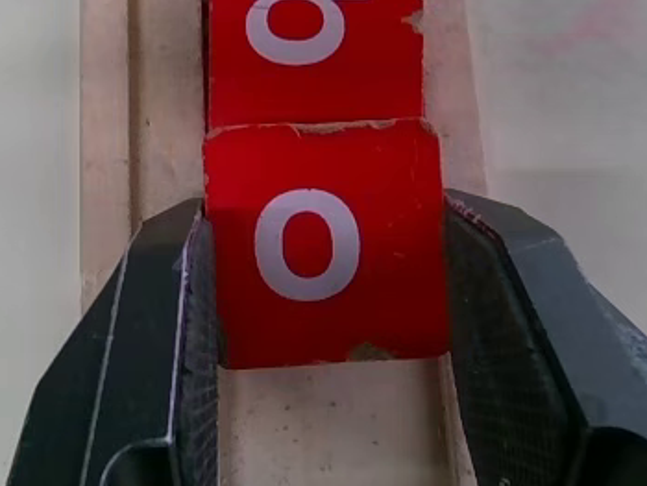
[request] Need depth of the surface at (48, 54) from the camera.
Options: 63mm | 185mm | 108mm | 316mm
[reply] 108mm
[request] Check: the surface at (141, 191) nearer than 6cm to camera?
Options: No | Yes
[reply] No
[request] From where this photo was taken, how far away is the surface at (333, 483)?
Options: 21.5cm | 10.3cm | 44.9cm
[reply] 10.3cm
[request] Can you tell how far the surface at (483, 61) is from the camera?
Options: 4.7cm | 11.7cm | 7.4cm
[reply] 11.7cm
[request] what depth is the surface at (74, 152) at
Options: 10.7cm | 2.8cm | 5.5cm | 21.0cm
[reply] 10.7cm
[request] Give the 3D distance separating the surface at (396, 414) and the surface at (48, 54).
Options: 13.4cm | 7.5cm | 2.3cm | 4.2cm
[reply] 7.5cm
